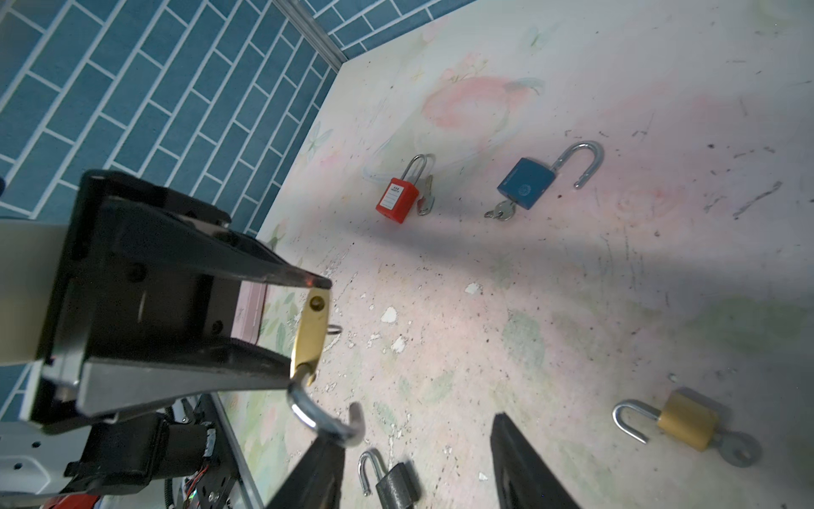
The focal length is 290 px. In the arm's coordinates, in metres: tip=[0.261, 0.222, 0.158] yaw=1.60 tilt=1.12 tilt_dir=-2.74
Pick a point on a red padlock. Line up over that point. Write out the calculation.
Red padlock: at (400, 197)
Going straight down, the gripper lands at: (538, 437)
Offset right in the image ≈ -0.102 m
Offset up in the image ≈ 0.240 m
Image right, in the arm's axes = (cos(yaw), sin(yaw)) = (cos(1.60), sin(1.60)) = (-0.029, 1.000)
Image up, in the arm's axes = (-sin(yaw), cos(yaw)) = (-1.000, -0.029)
Move = offset right × image right + offset up × image up = -0.102 × (-0.029, 1.000) + 0.240 × (-1.000, -0.029) = (-0.237, -0.109) m
Goal = tip + move = (0.261, 0.222) + (-0.237, -0.109) = (0.024, 0.113) m
Length of the move = √((-0.237)² + (-0.109)²) = 0.261 m
Lined up before the move (within 0.02 m)? 0.261 ≥ 0.02, so no
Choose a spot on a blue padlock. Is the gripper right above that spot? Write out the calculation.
Blue padlock: at (530, 177)
Going straight down, the gripper lands at: (538, 437)
Offset right in the image ≈ 0.041 m, after correcting for the viewing angle (in raw pixels, the point is left of the landing spot)
Offset up in the image ≈ 0.188 m
Image right, in the arm's axes = (cos(yaw), sin(yaw)) = (cos(1.60), sin(1.60)) = (-0.029, 1.000)
Image up, in the arm's axes = (-sin(yaw), cos(yaw)) = (-1.000, -0.029)
Move = offset right × image right + offset up × image up = 0.041 × (-0.029, 1.000) + 0.188 × (-1.000, -0.029) = (-0.189, 0.036) m
Goal = tip + move = (0.261, 0.222) + (-0.189, 0.036) = (0.072, 0.258) m
Length of the move = √((-0.189)² + 0.036²) = 0.192 m
Lined up (within 0.02 m)? 0.192 ≥ 0.02, so no
